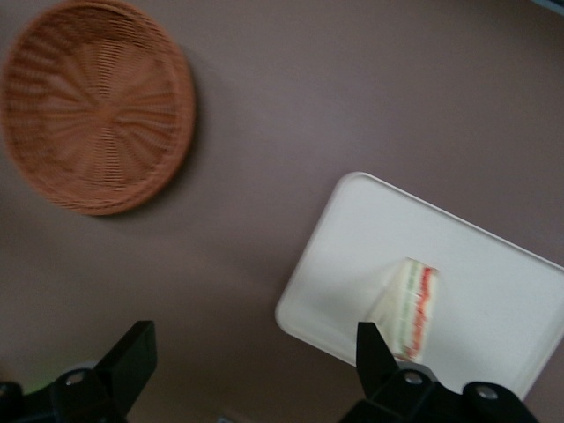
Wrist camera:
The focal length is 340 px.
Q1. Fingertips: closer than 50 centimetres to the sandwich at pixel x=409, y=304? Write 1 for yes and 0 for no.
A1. 1

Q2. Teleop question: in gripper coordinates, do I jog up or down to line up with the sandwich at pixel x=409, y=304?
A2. down

